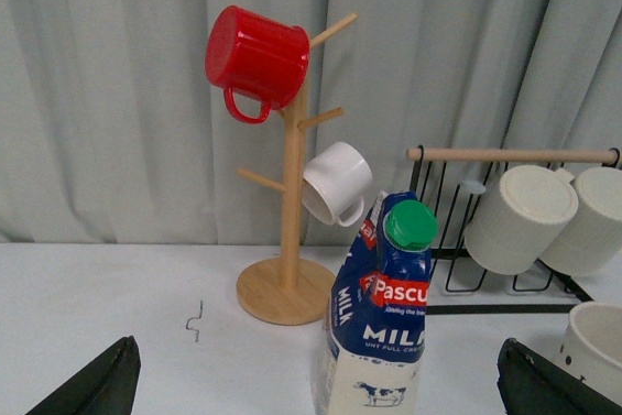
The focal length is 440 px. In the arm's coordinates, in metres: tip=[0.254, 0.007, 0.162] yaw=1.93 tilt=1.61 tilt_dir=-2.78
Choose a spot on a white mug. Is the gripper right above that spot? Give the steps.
White mug: at (590, 355)
Going straight down, the gripper lands: below the image
Gap right in the image ≈ 0.252 m
Gap up in the image ≈ 0.185 m
Image right, in the arm's axes = (cos(yaw), sin(yaw)) = (cos(1.93), sin(1.93)) = (-0.352, 0.936)
Image up, in the arm's axes = (-sin(yaw), cos(yaw)) = (-0.936, -0.352)
Move = gap right * image right + gap up * image up = 0.252 * (-0.352, 0.936) + 0.185 * (-0.936, -0.352) = (-0.262, 0.171) m
Target = tip + move = (0.254, 0.007) + (-0.262, 0.171) = (-0.008, 0.178) m
Length of the move = sqrt((-0.262)^2 + 0.171^2) = 0.313 m
Lined up (within 0.02 m)? 0.313 >= 0.02, so no
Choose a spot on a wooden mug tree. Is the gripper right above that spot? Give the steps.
Wooden mug tree: at (284, 291)
Going straight down, the gripper lands: below the image
Gap right in the image ≈ 0.018 m
Gap up in the image ≈ 0.358 m
Image right, in the arm's axes = (cos(yaw), sin(yaw)) = (cos(1.93), sin(1.93)) = (-0.352, 0.936)
Image up, in the arm's axes = (-sin(yaw), cos(yaw)) = (-0.936, -0.352)
Move = gap right * image right + gap up * image up = 0.018 * (-0.352, 0.936) + 0.358 * (-0.936, -0.352) = (-0.341, -0.109) m
Target = tip + move = (0.254, 0.007) + (-0.341, -0.109) = (-0.087, -0.102) m
Length of the move = sqrt((-0.341)^2 + (-0.109)^2) = 0.358 m
Lined up (within 0.02 m)? 0.358 >= 0.02, so no
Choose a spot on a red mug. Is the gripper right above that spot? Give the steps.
Red mug: at (257, 57)
Going straight down, the gripper lands: below the image
Gap right in the image ≈ -0.020 m
Gap up in the image ≈ 0.309 m
Image right, in the arm's axes = (cos(yaw), sin(yaw)) = (cos(1.93), sin(1.93)) = (-0.352, 0.936)
Image up, in the arm's axes = (-sin(yaw), cos(yaw)) = (-0.936, -0.352)
Move = gap right * image right + gap up * image up = -0.020 * (-0.352, 0.936) + 0.309 * (-0.936, -0.352) = (-0.282, -0.127) m
Target = tip + move = (0.254, 0.007) + (-0.282, -0.127) = (-0.028, -0.120) m
Length of the move = sqrt((-0.282)^2 + (-0.127)^2) = 0.309 m
Lined up (within 0.02 m)? 0.309 >= 0.02, so no
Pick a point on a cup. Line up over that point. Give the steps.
Cup: at (338, 176)
Going straight down, the gripper lands: below the image
Gap right in the image ≈ 0.068 m
Gap up in the image ≈ 0.368 m
Image right, in the arm's axes = (cos(yaw), sin(yaw)) = (cos(1.93), sin(1.93)) = (-0.352, 0.936)
Image up, in the arm's axes = (-sin(yaw), cos(yaw)) = (-0.936, -0.352)
Move = gap right * image right + gap up * image up = 0.068 * (-0.352, 0.936) + 0.368 * (-0.936, -0.352) = (-0.368, -0.066) m
Target = tip + move = (0.254, 0.007) + (-0.368, -0.066) = (-0.114, -0.059) m
Length of the move = sqrt((-0.368)^2 + (-0.066)^2) = 0.374 m
Lined up already (within 0.02 m)? 0.374 >= 0.02, so no
